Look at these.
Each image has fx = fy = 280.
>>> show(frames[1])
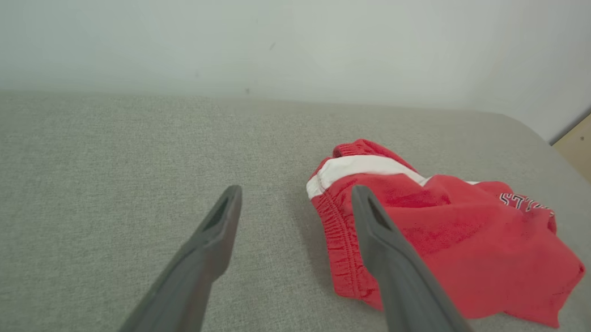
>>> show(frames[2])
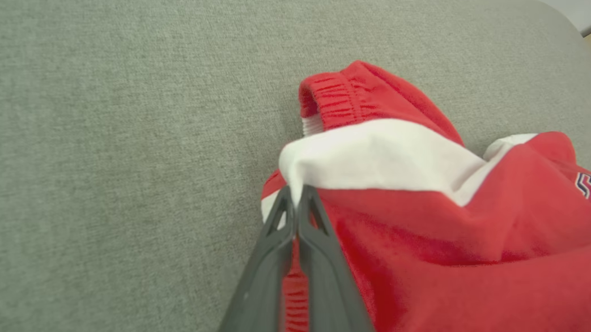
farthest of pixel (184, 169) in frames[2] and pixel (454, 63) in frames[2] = pixel (454, 63) in frames[2]
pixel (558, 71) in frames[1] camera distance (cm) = 74.8
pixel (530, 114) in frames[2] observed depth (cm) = 22.2
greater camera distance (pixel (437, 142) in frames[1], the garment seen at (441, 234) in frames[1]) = pixel (437, 142) in frames[1]
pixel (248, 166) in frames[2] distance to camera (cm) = 12.5
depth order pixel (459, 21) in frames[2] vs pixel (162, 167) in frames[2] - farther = pixel (459, 21) in frames[2]
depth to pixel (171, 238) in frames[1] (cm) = 19.2
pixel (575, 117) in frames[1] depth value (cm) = 98.5
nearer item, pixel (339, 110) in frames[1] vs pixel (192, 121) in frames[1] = pixel (192, 121) in frames[1]
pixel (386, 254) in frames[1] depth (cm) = 7.5
